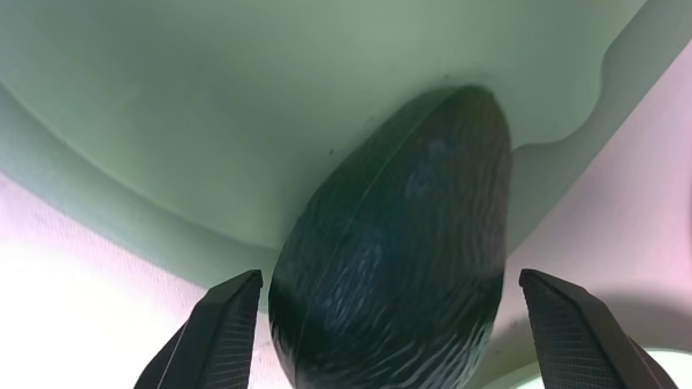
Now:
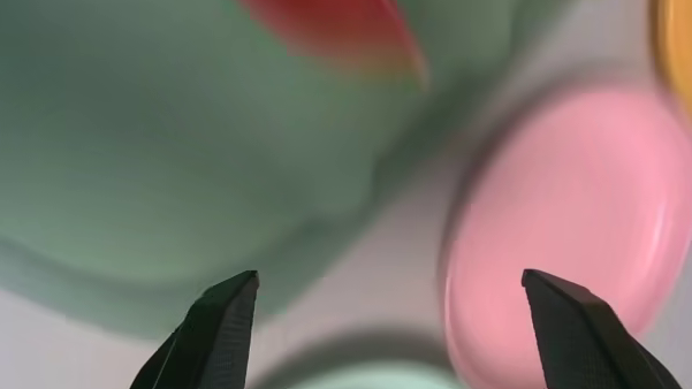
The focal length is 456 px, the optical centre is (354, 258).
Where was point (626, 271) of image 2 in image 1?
out of view
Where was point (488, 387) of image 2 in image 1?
out of view
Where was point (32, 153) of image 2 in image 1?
[182, 94]
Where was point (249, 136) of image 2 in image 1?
[433, 43]
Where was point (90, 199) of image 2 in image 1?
[247, 147]
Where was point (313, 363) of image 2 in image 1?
[524, 349]
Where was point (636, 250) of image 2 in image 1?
out of view
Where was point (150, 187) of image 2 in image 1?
[314, 124]
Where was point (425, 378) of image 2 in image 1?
[685, 369]
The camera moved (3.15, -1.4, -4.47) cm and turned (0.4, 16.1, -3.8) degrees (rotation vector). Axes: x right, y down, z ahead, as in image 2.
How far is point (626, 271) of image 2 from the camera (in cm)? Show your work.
In image 1: out of view, so can't triangulate
Depth by eye ≈ 27.8 cm
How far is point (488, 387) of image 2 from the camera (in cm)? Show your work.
In image 1: out of view, so can't triangulate
Depth by eye ≈ 25.9 cm
